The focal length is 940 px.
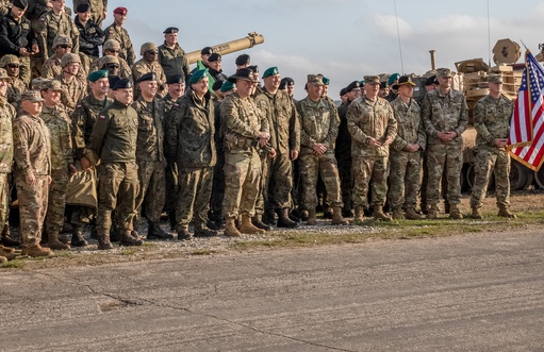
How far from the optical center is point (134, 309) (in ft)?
22.8

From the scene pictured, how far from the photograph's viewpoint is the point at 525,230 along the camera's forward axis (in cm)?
1229

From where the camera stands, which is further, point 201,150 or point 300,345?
point 201,150

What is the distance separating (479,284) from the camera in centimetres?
821

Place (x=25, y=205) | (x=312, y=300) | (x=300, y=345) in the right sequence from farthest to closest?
1. (x=25, y=205)
2. (x=312, y=300)
3. (x=300, y=345)

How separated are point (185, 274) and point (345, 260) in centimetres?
181

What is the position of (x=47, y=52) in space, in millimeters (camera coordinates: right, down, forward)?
(-3290, -1806, 13497)

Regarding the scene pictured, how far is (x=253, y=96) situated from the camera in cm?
1235

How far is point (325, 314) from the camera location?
6951mm

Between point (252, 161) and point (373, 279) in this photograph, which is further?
point (252, 161)

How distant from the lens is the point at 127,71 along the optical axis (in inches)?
509

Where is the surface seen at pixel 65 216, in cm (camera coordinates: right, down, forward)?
(-239, 47, 1074)

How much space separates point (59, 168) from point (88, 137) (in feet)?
1.71

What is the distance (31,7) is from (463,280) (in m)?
8.49

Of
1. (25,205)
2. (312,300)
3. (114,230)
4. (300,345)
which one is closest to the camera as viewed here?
(300,345)

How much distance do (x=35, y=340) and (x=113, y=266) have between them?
294cm

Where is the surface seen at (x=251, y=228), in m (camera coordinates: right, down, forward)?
(-0.26, 0.65, 11.75)

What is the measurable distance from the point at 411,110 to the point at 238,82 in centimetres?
304

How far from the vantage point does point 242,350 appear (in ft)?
19.3

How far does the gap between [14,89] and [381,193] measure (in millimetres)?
5244

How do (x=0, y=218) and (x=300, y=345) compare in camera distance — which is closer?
(x=300, y=345)

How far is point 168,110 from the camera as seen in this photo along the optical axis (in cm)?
1134

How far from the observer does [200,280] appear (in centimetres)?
817
